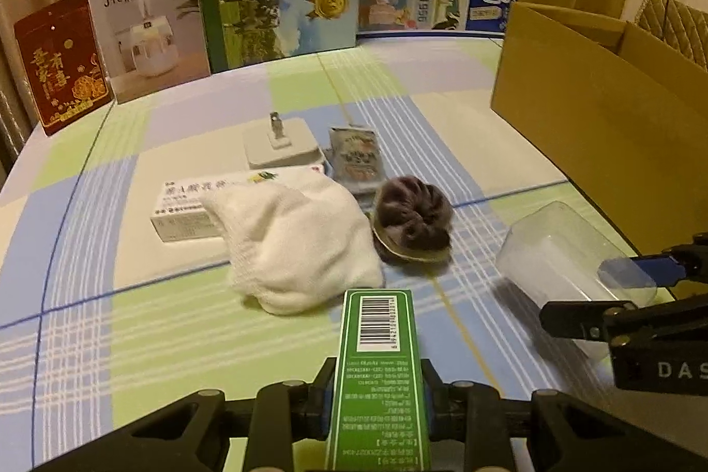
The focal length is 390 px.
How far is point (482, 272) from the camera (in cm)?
25.1
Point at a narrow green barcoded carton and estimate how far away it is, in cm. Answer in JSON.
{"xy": [379, 422], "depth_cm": 10.7}
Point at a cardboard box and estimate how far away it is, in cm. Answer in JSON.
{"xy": [664, 149], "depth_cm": 21.0}
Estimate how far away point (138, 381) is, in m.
0.189
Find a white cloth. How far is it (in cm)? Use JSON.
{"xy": [296, 233], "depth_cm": 20.5}
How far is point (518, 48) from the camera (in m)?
0.307
